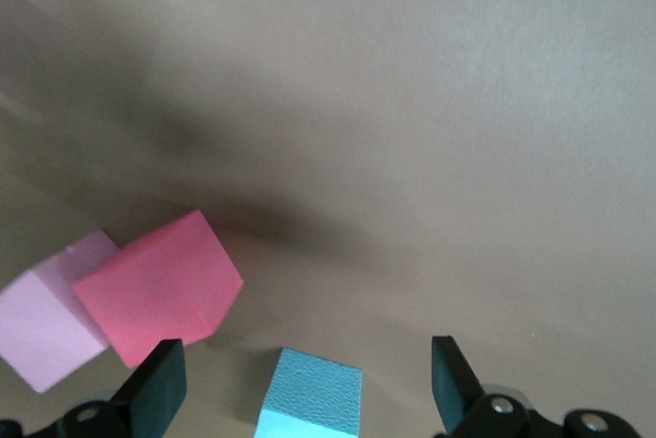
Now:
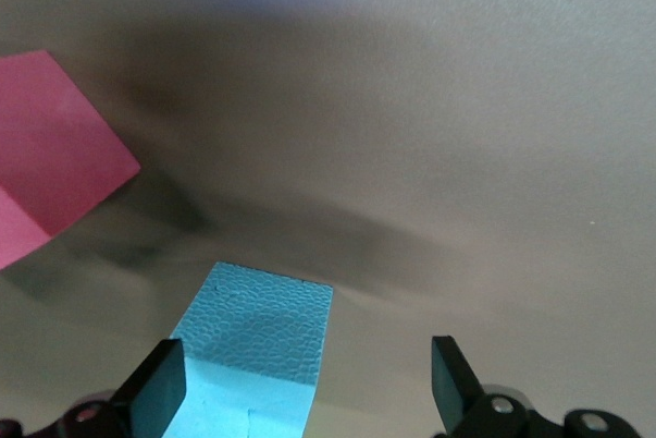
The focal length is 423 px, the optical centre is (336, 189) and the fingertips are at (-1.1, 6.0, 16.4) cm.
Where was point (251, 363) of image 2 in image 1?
[317, 419]
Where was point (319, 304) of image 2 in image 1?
[354, 382]
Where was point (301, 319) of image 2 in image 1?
[344, 392]
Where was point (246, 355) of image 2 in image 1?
[313, 414]
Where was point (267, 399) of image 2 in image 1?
out of view
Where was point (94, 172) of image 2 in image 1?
[225, 288]
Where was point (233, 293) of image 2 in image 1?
[298, 371]
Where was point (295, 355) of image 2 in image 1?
[343, 416]
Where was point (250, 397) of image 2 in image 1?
out of view
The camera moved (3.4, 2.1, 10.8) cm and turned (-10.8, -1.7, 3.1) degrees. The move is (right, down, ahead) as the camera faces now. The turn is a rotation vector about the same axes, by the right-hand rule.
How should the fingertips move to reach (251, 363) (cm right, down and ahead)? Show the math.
In image 1: (317, 419)
Lens distortion: small
Without the rotation = (317, 419) rotated by (10.8, 1.7, -3.1) degrees = (340, 325)
Disparity in x = 340 - 251 = 89 px
Pixels from centre = 340 - 336 = 4 px
Depth = (focal length × move right - pixels from centre × move ahead) / disparity = (423 × 3.4 - 4 × 10.8) / 89 = (1438.2 - 43.2) / 89 = 1395 / 89 = 15.7 cm
Right of the camera = (x - centre x) × depth / focal length = (251 - 336) × 15.7 / 423 = -3.2 cm
Down from the camera = (y - centre y) × depth / focal length = (363 - 189) × 15.7 / 423 = 6.5 cm
From the fingertips = (right, down, depth) - fingertips = (-3.2, 6.5, 15.7) - (-1.1, 6.0, 16.4) = (-2.1, 0.5, -0.7) cm
Would closing now pinch that exact spot? maybe
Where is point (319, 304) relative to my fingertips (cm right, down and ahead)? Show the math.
In image 1: (354, 382)
Lens distortion: small
Without the rotation = (354, 382) rotated by (10.8, 1.7, -3.1) degrees = (373, 291)
Disparity in x = 373 - 319 = 54 px
Pixels from centre = 373 - 336 = 37 px
Depth = (focal length × move right - pixels from centre × move ahead) / disparity = (423 × 3.4 - 37 × 10.8) / 54 = (1438.2 - 399.6) / 54 = 1038.6 / 54 = 19.2 cm
Right of the camera = (x - centre x) × depth / focal length = (319 - 336) × 19.2 / 423 = -0.8 cm
Down from the camera = (y - centre y) × depth / focal length = (304 - 189) × 19.2 / 423 = 5.2 cm
From the fingertips = (right, down, depth) - fingertips = (-0.8, 5.2, 19.2) - (-1.1, 6.0, 16.4) = (0.3, -0.8, 2.8) cm
Would closing now pinch that exact spot? no
